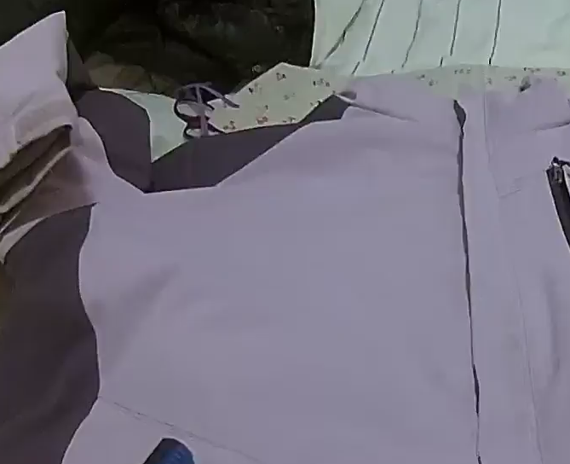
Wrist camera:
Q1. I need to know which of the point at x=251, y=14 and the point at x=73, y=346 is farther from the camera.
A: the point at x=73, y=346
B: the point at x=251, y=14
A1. B

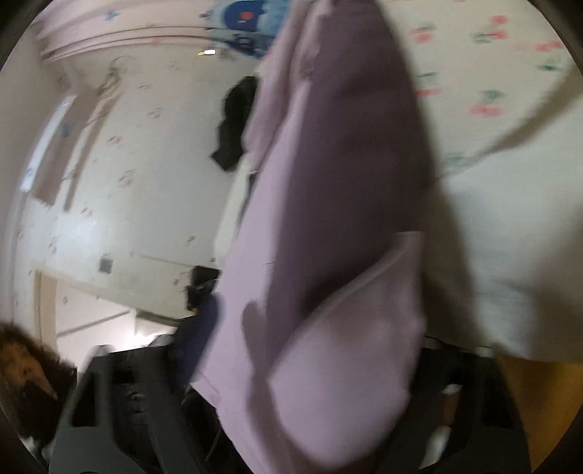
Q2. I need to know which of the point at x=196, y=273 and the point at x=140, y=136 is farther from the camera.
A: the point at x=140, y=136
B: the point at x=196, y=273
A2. A

